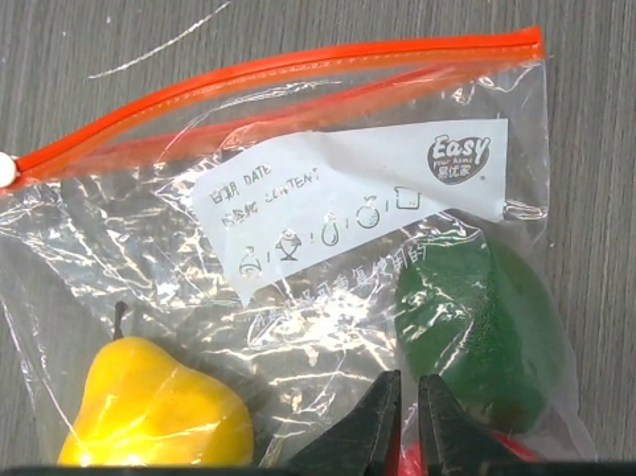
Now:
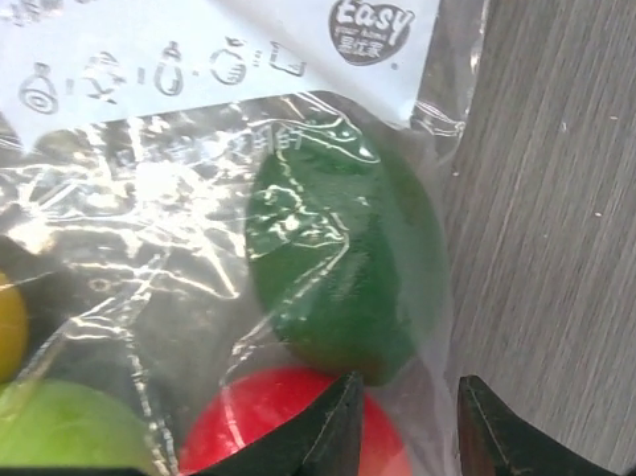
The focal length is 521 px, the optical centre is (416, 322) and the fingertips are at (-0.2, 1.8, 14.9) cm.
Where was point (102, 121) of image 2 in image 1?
[290, 274]
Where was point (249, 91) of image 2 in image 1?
[384, 229]
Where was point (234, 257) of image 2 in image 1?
[387, 350]
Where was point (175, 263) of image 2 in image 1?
[345, 364]
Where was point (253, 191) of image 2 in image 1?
[396, 297]
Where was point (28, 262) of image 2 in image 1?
[247, 386]
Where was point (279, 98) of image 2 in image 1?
[405, 227]
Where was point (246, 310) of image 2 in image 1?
[406, 387]
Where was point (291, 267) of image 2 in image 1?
[435, 346]
